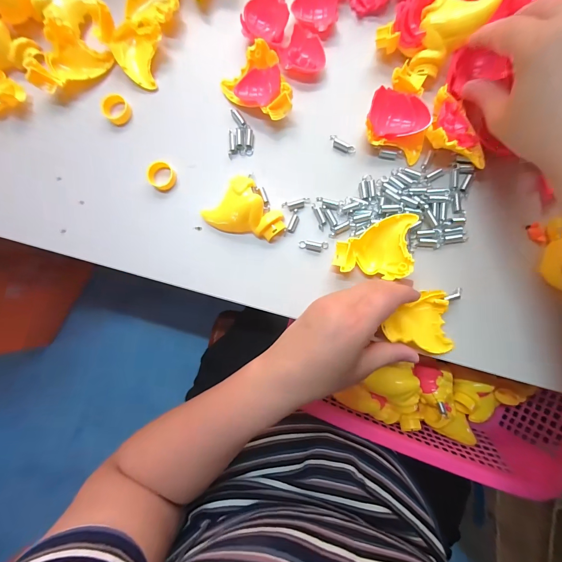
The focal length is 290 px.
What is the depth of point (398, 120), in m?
0.256
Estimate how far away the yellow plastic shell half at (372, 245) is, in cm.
26.5
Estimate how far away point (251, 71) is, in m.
0.264
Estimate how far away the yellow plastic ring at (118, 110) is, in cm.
29.5
